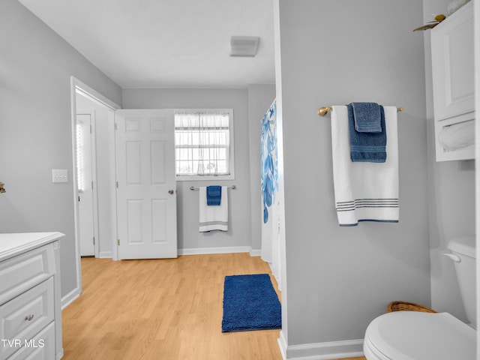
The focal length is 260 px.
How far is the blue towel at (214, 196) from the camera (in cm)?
351.6
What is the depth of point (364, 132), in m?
1.381
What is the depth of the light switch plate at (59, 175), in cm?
220.3
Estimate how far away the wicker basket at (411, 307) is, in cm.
143.8
